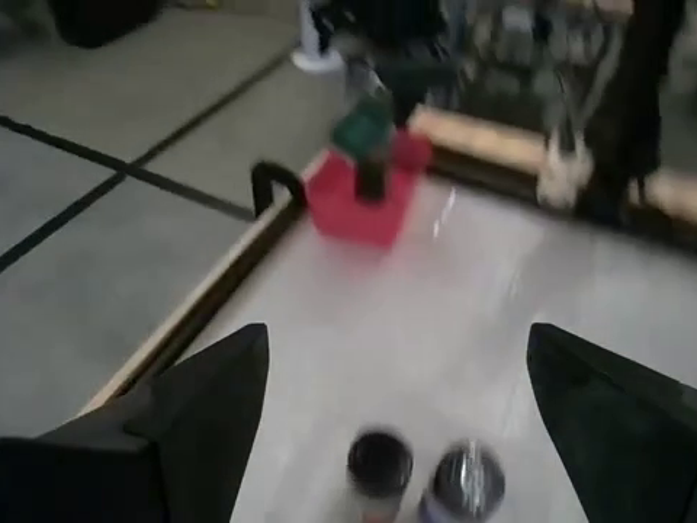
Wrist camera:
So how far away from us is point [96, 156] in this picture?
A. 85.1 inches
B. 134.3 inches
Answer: A
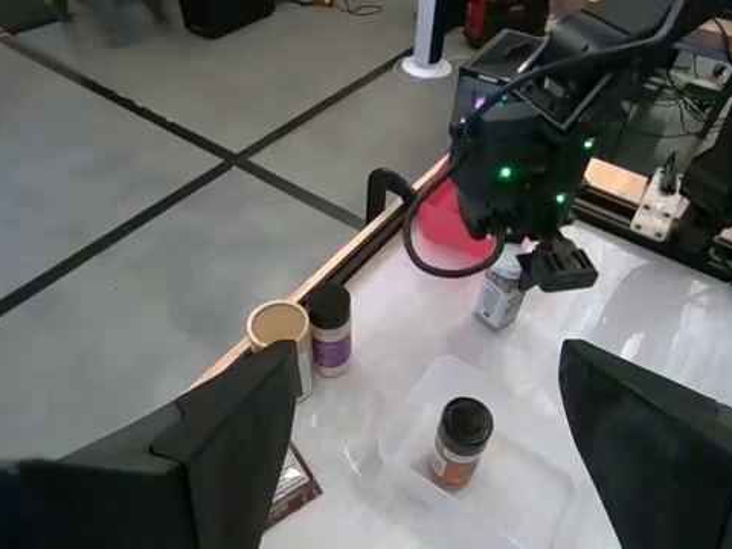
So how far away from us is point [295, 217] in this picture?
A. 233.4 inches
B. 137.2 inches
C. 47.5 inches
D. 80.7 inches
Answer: D
